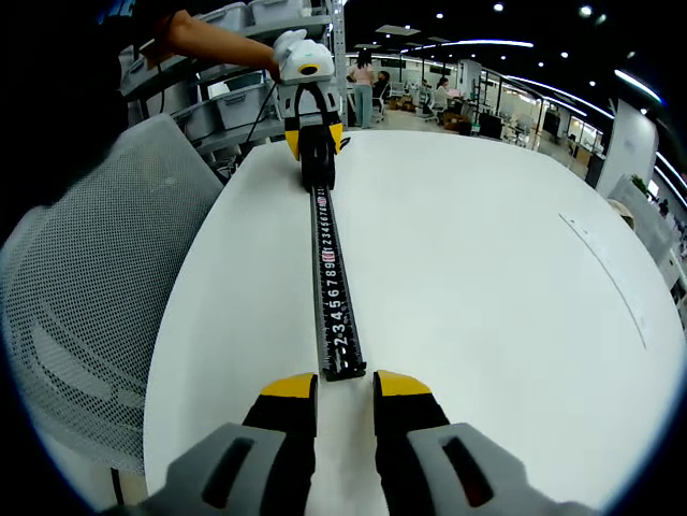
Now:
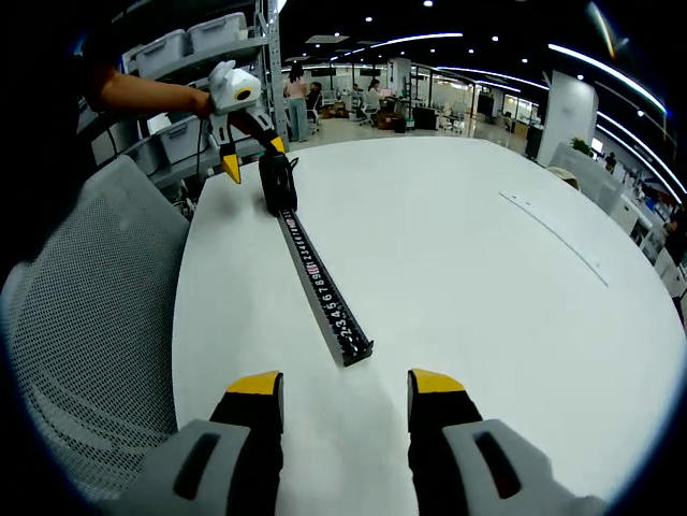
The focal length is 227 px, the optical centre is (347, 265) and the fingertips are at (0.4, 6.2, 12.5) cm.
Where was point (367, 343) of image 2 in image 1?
[360, 363]
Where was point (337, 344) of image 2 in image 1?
[325, 353]
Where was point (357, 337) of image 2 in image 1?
[352, 350]
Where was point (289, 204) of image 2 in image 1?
[325, 181]
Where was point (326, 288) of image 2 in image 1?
[336, 282]
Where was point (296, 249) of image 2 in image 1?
[317, 231]
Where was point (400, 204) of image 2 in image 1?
[450, 203]
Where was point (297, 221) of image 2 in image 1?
[329, 201]
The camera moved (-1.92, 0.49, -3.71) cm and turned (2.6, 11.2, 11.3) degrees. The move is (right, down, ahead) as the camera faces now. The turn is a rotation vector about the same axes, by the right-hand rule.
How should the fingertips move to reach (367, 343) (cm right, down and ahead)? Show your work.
In image 1: (360, 363)
Lens distortion: small
Without the rotation = (360, 363) rotated by (-2.6, -11.2, -11.3) degrees = (336, 375)
Shift in y = 375 − 343 = 32 px
Pixels from centre = 375 − 265 = 110 px
Depth = (focal length × move down − pixels from centre × move ahead) ÷ shift = (227 × 0.49 − 110 × (-3.71)) ÷ 32 = (111.23 − (-408.1)) ÷ 32 = 519.33 ÷ 32 = 16.2 cm
Right of the camera ≈ 1.5 cm
Down from the camera ≈ 5.8 cm
Offset = (right, down, depth) − fingertips = (1.5, 5.8, 16.2) − (0.4, 6.2, 12.5) = (1.1, -0.4, 3.7) cm
If I closed now, would that point be between the fingertips? no
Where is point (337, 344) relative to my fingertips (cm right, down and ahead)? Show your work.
In image 1: (325, 353)
Lens distortion: small
Without the rotation = (325, 353) rotated by (-2.6, -11.2, -11.3) degrees = (298, 375)
Shift in x = 298 − 337 = -39 px
Pixels from centre = 298 − 347 = -49 px
Depth = (focal length × move right − pixels from centre × move ahead) ÷ shift = (227 × (-1.92) − (-49) × (-3.71)) ÷ (-39) = (-435.84 − 181.79) ÷ (-39) = -617.63 ÷ (-39) = 15.8 cm
Right of the camera ≈ -0.7 cm
Down from the camera ≈ 5.7 cm
Offset = (right, down, depth) − fingertips = (-0.7, 5.7, 15.8) − (0.4, 6.2, 12.5) = (-1.1, -0.5, 3.3) cm
If I closed now, would that point be between the fingertips? no
